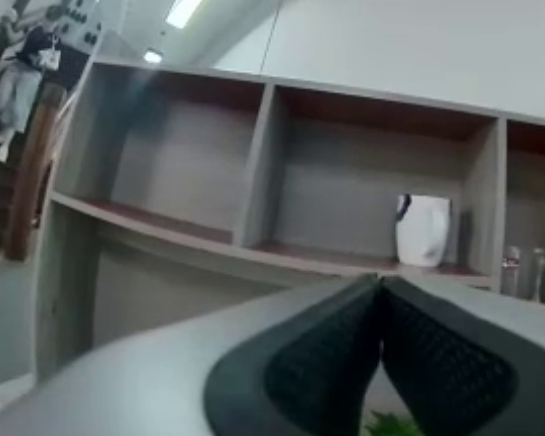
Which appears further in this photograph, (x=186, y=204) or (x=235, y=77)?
(x=186, y=204)

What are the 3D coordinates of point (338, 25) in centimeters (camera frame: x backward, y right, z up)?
(-118.4, 25.8, 87.6)

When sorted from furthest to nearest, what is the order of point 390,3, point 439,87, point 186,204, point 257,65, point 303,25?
1. point 257,65
2. point 303,25
3. point 390,3
4. point 439,87
5. point 186,204

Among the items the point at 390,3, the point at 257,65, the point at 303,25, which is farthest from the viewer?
the point at 257,65

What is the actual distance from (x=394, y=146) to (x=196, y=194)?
33.9 centimetres

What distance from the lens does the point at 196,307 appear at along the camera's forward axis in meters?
0.534

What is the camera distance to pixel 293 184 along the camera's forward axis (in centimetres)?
49.6

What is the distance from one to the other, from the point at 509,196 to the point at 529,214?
0.167 ft

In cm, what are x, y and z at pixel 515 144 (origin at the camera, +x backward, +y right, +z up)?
(-37.1, 38.3, 9.9)

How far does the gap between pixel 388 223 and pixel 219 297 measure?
0.294 m

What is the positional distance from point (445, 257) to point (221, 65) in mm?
2846

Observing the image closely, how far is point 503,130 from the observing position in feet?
0.962

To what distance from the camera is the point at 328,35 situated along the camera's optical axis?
1.243 m

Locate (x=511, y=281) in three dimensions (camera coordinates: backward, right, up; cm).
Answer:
(-40.9, 37.3, -13.1)

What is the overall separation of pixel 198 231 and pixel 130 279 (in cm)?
20.5

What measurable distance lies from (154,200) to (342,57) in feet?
3.184

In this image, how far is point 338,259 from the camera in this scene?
38.6 cm

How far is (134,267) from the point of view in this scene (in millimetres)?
561

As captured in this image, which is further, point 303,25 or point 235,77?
point 303,25

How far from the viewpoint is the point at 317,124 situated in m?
0.479

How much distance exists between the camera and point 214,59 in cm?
298.3

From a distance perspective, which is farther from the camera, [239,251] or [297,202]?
[297,202]

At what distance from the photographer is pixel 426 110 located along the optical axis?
331 mm
